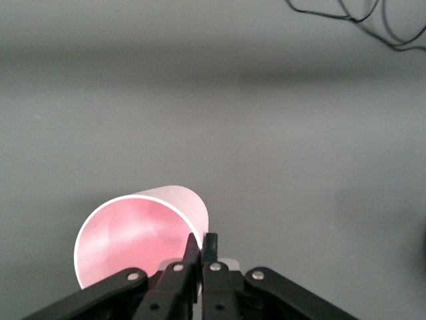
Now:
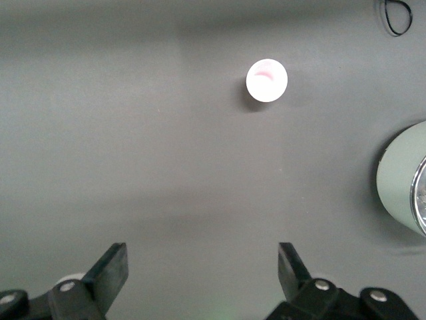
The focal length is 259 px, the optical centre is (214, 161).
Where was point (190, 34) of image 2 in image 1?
[253, 82]
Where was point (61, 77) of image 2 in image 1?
[111, 113]
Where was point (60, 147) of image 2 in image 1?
[100, 185]
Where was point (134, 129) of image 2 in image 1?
[182, 173]
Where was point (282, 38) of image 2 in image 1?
[346, 95]
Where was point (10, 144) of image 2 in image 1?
[45, 177]
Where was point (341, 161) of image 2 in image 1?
[395, 223]
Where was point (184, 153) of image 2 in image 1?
[234, 202]
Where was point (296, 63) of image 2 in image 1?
[358, 121]
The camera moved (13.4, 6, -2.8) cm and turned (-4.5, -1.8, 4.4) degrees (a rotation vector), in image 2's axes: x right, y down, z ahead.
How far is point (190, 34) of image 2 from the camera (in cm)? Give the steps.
Match in image 1: (253, 82)
Lens distortion: small
With the camera's turn undone = (253, 82) rotated by (4.5, 1.8, -4.4) degrees = (255, 56)
Shift in x = 255 − 190 = 65 px
Pixels from centre = 255 − 214 = 41 px
Depth = (focal length × move right − pixels from centre × move ahead) ÷ shift = (259 × 13.4 − 41 × (-2.8)) ÷ 65 = (3470.6 − (-114.8)) ÷ 65 = 3585.4 ÷ 65 = 55.2 cm
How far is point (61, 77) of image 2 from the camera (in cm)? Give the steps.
Match in image 1: (111, 113)
Lens distortion: small
With the camera's turn undone = (111, 113) rotated by (4.5, 1.8, -4.4) degrees = (115, 100)
Shift in x = 115 − 61 = 54 px
Pixels from centre = 115 − 214 = -99 px
Depth = (focal length × move right − pixels from centre × move ahead) ÷ shift = (259 × 13.4 − (-99) × (-2.8)) ÷ 54 = (3470.6 − 277.2) ÷ 54 = 3193.4 ÷ 54 = 59.1 cm
